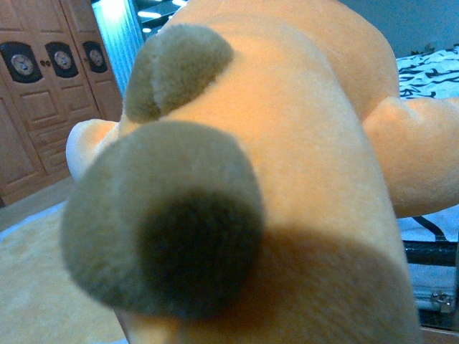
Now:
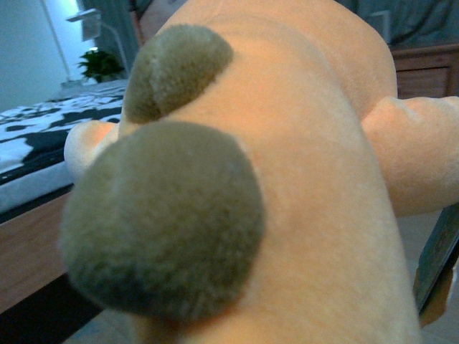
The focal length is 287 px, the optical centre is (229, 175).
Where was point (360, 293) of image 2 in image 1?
moved
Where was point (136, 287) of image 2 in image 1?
on the gripper
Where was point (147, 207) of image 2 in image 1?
moved
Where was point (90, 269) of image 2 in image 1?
on the gripper
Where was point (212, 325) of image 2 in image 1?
moved
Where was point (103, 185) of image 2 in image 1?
on the gripper
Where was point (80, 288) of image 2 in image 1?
on the gripper
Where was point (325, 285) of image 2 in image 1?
moved
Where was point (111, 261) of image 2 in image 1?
on the gripper
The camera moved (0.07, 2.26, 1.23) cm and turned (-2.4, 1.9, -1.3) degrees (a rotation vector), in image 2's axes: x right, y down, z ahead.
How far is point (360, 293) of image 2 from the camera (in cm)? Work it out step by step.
Match in image 1: it moved, so can't triangulate
Depth by eye ≈ 5.7 cm
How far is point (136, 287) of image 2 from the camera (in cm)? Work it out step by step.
Match in image 1: it moves with the camera, so can't triangulate
Depth by eye ≈ 5.0 cm
